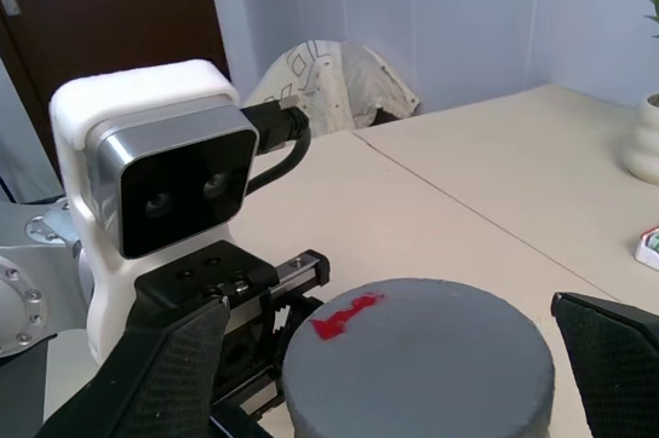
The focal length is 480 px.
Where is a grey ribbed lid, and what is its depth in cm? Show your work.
Pixel: (418, 359)
Edges: (285, 387), (553, 387)
Size in pixels = 553 - 285 = 268 px
Real size ≈ 4.7 cm
Depth = focal length * real size / size in pixels = 480 * 4.7 / 268 = 8.4 cm
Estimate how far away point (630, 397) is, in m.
0.075
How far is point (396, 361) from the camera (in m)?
0.085
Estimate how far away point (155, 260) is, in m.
0.150
